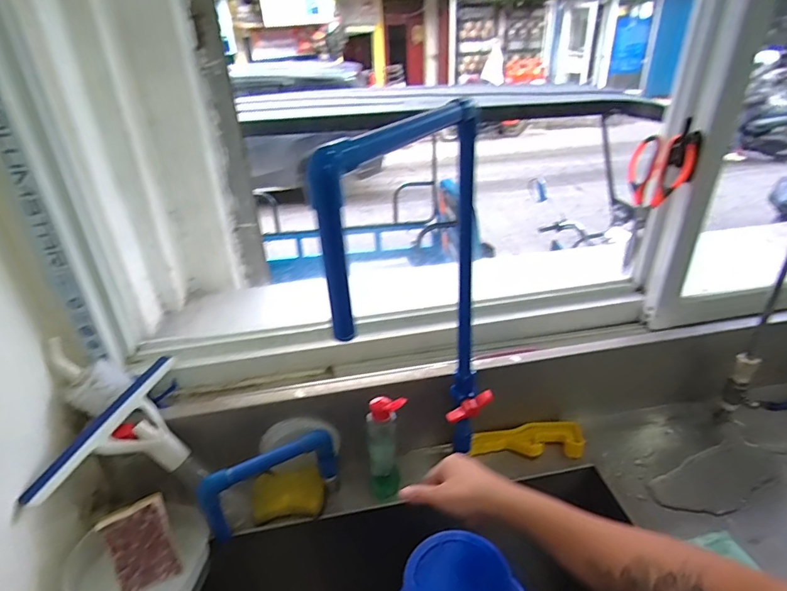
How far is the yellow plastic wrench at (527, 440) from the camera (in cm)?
75.3
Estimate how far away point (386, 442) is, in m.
0.65
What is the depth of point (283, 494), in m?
0.67
